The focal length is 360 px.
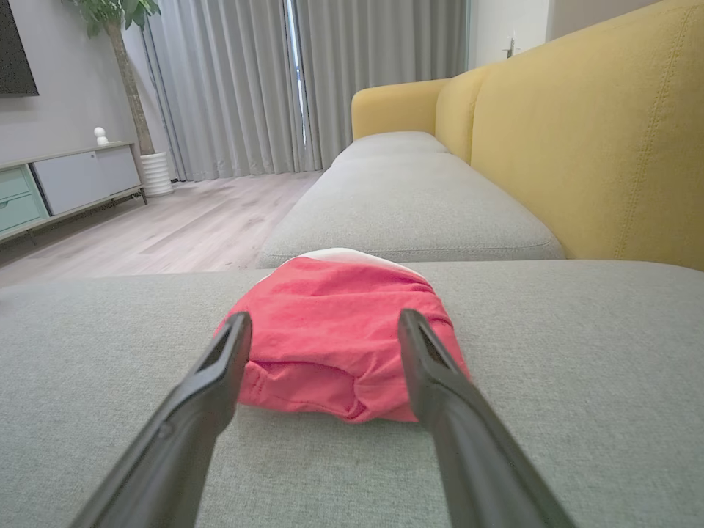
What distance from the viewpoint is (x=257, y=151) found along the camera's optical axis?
3770mm

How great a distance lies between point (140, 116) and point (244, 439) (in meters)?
3.603

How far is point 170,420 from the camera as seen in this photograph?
64mm

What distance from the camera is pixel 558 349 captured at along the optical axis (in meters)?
0.285

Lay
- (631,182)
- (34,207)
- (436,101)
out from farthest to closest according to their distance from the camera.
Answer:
1. (436,101)
2. (34,207)
3. (631,182)

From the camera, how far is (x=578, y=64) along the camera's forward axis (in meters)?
0.688

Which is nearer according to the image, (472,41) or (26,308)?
(26,308)

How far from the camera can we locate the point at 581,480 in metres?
0.187

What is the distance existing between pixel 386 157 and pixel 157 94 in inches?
128.91

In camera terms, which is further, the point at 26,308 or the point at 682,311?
the point at 26,308

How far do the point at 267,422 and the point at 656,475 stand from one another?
21.9 cm

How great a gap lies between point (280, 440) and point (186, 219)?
2.425 metres

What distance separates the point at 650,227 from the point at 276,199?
7.844 feet

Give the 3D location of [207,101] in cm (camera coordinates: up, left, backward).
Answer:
(162.7, 144.5, -361.8)

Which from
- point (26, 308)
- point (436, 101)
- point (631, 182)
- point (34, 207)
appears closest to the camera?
point (26, 308)

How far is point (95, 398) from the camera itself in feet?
0.827

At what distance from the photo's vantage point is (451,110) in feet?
6.542

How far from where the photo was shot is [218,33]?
3.393 metres

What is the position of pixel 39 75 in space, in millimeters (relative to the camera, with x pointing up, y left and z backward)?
(1309, 2145, -2336)

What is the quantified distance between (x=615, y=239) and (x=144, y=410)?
0.663 m

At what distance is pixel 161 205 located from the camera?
2.828 m

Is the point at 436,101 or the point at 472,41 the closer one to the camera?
the point at 436,101

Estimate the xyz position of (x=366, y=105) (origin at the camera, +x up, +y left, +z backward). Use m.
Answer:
(1.152, -0.097, -2.743)
